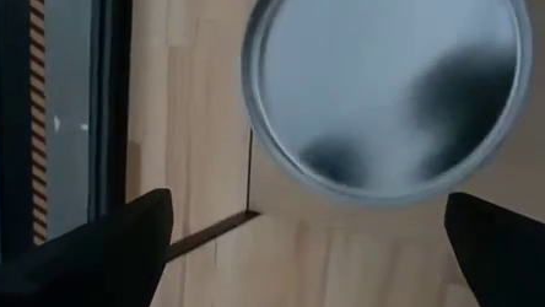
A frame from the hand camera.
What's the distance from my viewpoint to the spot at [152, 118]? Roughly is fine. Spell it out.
Thirty centimetres

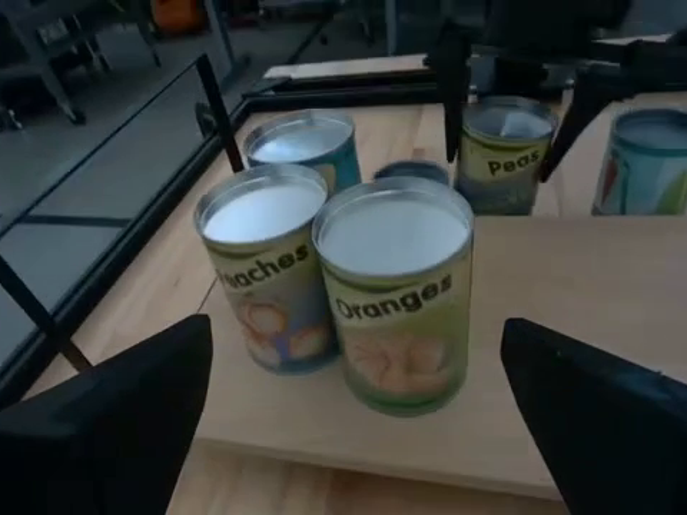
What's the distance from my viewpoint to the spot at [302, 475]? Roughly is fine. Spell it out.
Twenty-seven centimetres

